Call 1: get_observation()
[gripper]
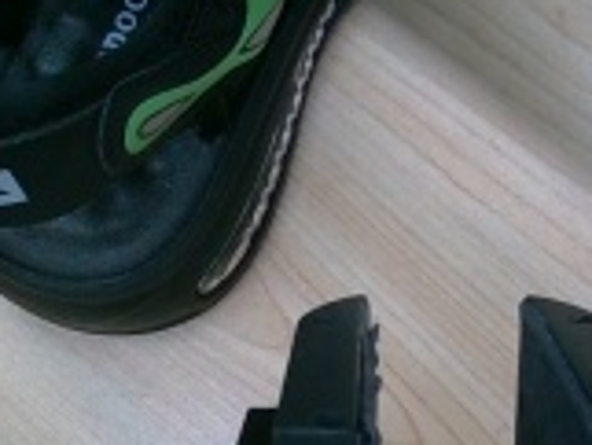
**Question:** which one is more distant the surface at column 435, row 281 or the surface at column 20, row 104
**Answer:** the surface at column 435, row 281

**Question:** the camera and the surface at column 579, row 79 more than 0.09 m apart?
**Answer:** yes

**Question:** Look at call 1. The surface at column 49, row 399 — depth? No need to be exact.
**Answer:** 0.20 m

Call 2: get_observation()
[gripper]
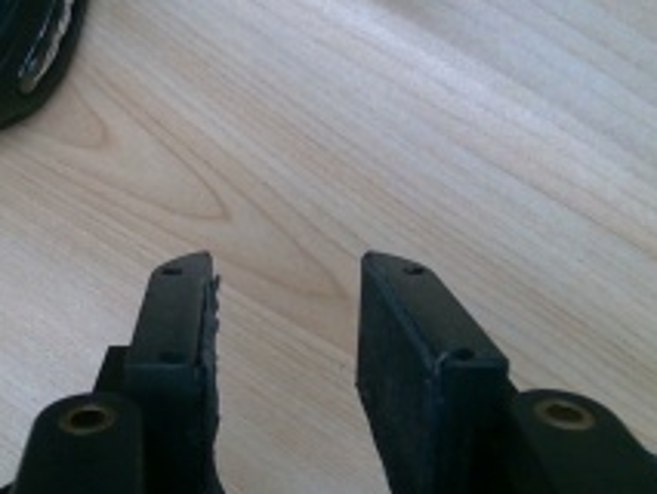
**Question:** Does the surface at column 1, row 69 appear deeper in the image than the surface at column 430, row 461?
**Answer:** yes

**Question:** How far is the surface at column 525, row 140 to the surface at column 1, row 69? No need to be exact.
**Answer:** 0.14 m

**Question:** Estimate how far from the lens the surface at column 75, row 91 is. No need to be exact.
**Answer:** 0.18 m

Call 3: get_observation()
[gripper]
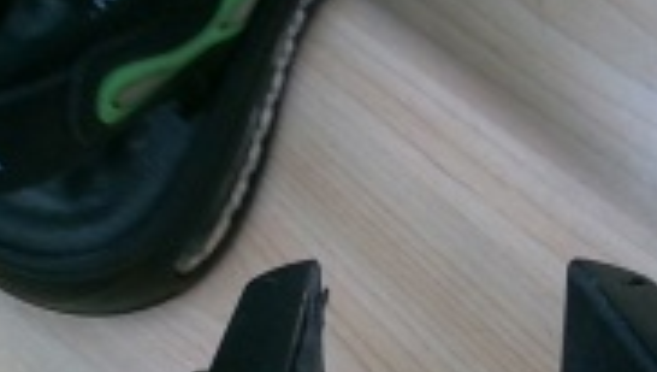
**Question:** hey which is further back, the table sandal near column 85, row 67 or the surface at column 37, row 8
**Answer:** the surface at column 37, row 8

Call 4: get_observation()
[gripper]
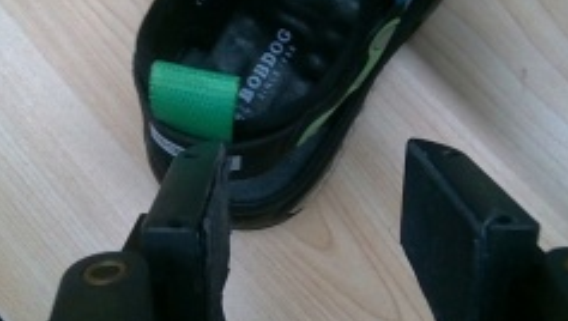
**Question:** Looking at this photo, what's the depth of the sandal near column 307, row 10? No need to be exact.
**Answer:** 0.18 m

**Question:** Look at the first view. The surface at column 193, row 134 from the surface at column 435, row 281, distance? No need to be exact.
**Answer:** 0.07 m

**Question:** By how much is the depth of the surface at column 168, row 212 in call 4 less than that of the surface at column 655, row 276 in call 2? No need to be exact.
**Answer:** 0.13 m

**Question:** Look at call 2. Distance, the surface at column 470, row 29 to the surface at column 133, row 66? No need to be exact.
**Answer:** 0.10 m

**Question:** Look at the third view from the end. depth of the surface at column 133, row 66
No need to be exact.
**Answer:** 0.18 m

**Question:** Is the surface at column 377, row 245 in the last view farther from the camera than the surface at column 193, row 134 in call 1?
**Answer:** yes

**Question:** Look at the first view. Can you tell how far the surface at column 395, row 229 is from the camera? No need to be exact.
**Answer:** 0.19 m

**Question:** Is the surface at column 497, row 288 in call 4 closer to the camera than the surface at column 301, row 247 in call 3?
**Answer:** yes

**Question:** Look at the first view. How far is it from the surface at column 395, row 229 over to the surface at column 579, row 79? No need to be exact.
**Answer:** 0.06 m

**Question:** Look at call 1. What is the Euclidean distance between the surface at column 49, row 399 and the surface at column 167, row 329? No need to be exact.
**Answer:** 0.04 m

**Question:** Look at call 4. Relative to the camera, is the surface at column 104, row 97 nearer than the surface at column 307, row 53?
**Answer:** no

